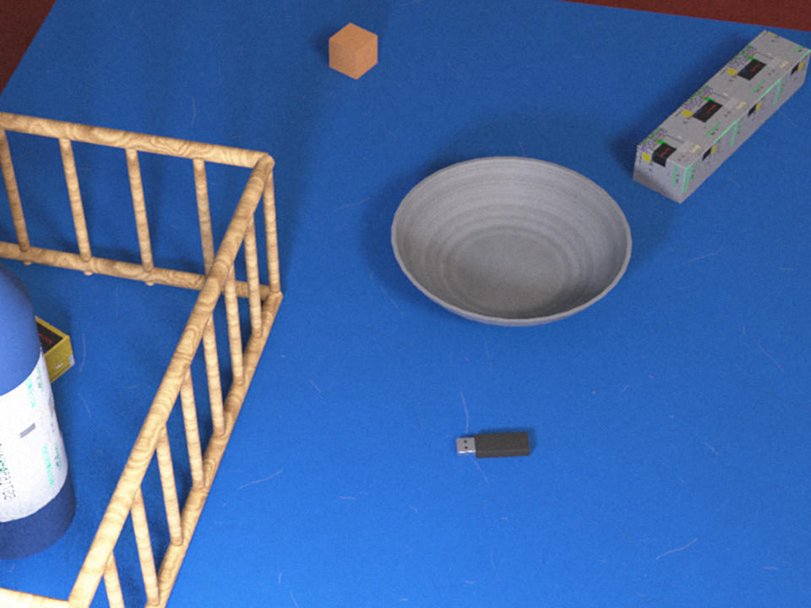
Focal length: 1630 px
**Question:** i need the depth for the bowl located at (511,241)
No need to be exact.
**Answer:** 122 cm

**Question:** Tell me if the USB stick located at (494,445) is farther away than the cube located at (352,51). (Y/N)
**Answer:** N

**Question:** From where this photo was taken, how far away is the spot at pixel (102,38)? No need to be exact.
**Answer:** 140 cm

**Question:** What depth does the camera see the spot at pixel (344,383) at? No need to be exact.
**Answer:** 113 cm

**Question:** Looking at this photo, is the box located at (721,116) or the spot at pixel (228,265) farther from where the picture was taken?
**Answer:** the box located at (721,116)

